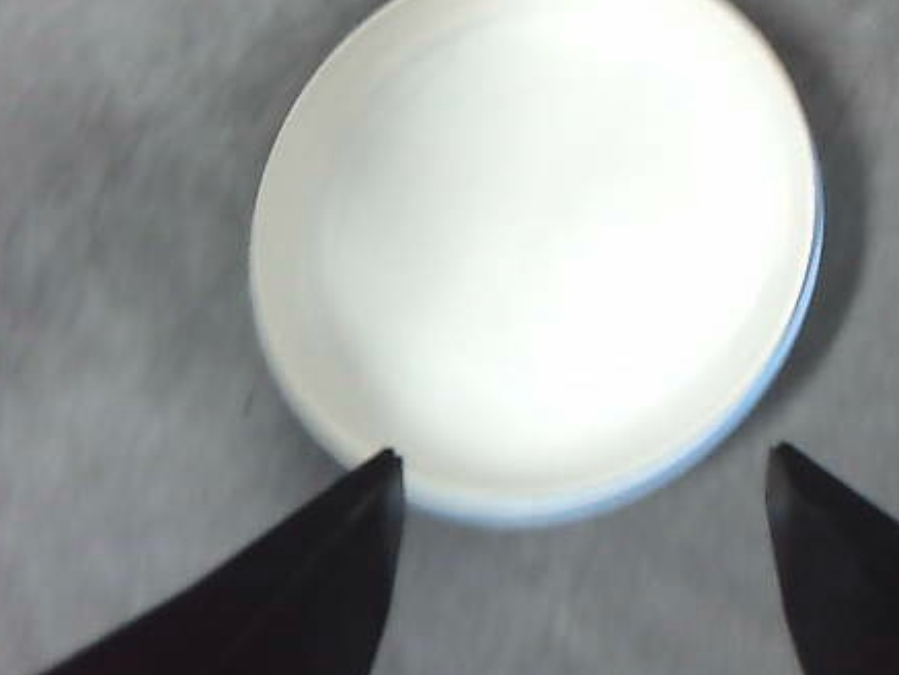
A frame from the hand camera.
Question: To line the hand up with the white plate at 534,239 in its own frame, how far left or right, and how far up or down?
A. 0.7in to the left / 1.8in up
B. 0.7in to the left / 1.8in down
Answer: B. 0.7in to the left / 1.8in down

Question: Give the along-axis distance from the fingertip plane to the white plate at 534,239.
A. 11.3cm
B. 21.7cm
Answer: B. 21.7cm

